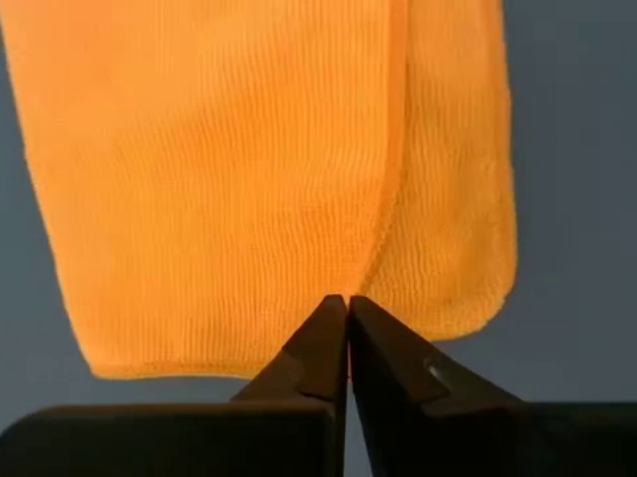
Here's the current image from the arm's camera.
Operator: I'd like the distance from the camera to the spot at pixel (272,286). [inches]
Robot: Approximately 6.0 in.
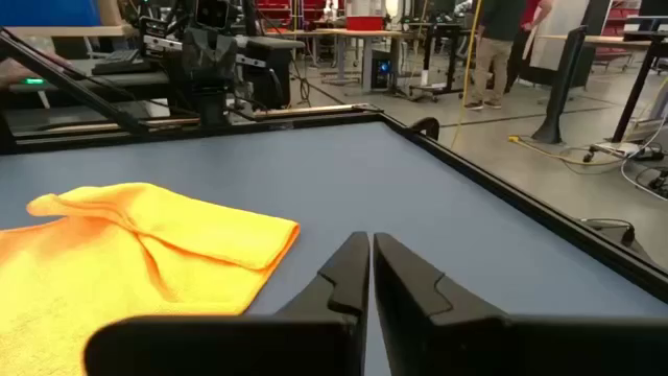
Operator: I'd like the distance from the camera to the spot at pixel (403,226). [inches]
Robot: Approximately 15.3 in.
